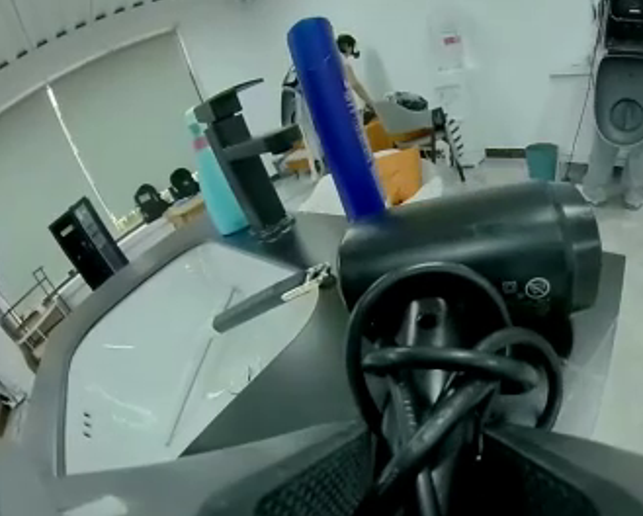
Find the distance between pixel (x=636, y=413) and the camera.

I'd estimate 46.9 cm.

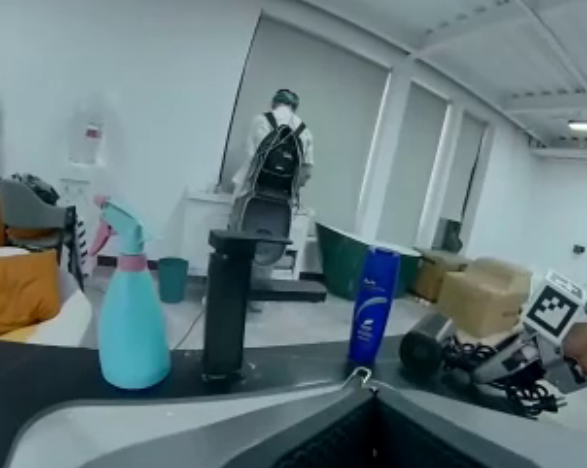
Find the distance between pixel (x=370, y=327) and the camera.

I'd estimate 43.3 cm.

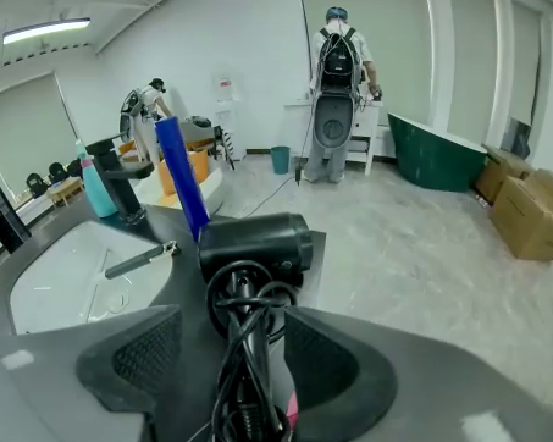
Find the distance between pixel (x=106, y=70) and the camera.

I'd estimate 211.2 cm.

